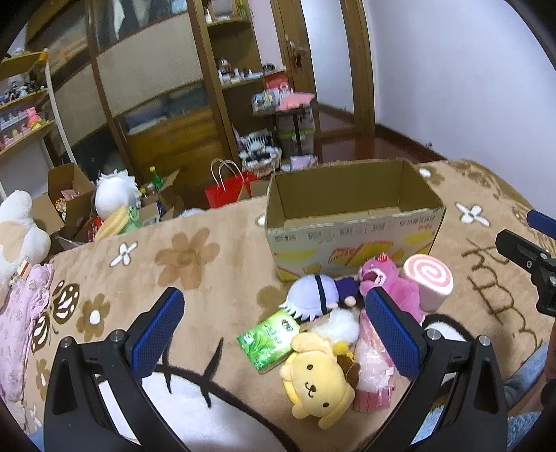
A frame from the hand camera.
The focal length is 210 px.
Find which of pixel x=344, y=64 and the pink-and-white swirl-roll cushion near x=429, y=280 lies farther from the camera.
pixel x=344, y=64
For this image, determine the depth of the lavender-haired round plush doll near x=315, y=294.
approx. 247 millimetres
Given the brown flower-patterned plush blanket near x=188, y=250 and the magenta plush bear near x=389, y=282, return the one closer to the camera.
the magenta plush bear
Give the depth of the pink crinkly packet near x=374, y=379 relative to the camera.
approx. 171 millimetres
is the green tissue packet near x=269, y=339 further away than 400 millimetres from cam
no
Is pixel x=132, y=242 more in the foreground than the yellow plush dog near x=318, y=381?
no
